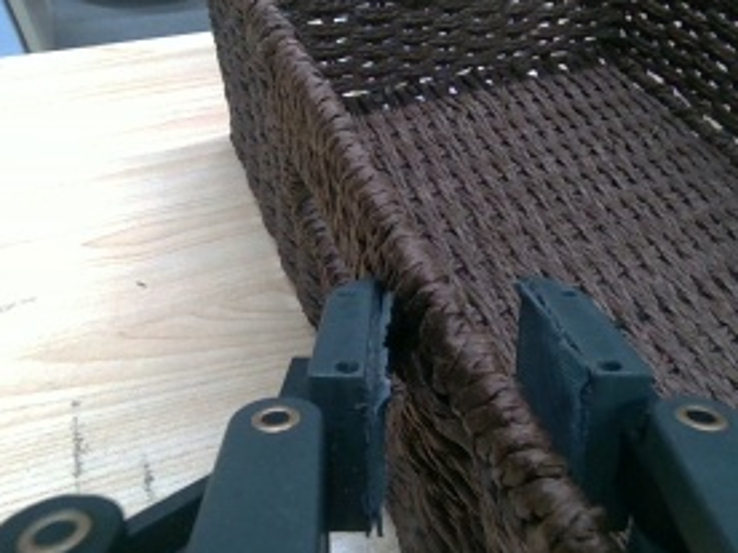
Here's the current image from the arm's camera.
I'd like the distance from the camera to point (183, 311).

234 millimeters

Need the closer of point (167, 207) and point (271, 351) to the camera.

point (271, 351)

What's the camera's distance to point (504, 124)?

299 millimeters

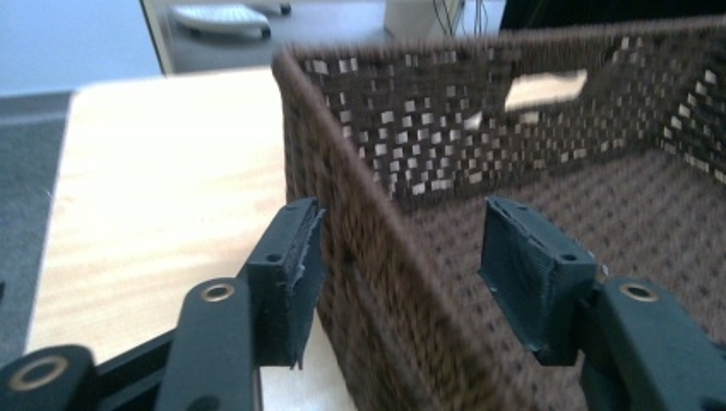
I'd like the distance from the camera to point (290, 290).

74 millimeters

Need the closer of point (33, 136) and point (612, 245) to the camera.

point (612, 245)

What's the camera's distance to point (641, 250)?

258 millimeters

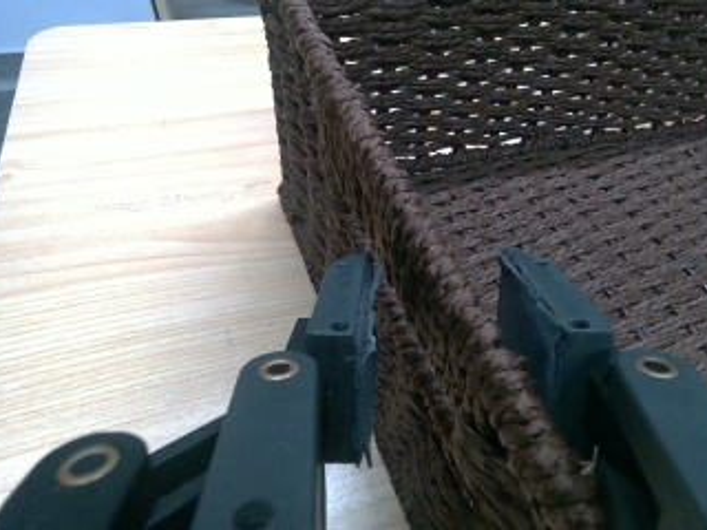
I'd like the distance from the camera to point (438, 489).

103 millimeters

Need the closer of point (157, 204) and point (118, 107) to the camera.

point (157, 204)

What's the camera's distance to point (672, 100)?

290 millimeters

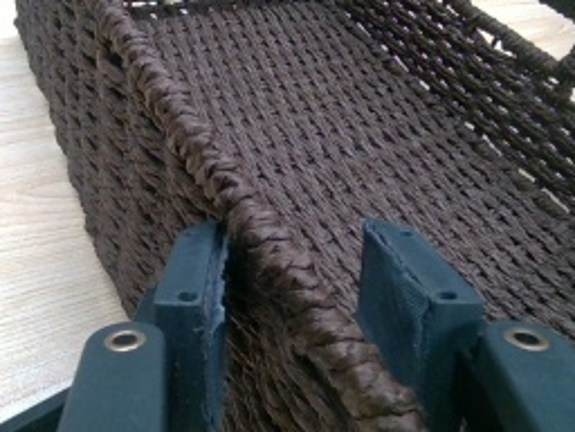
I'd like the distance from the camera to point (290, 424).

86 millimeters

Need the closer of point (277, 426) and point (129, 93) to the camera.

point (277, 426)

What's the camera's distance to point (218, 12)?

351 millimeters

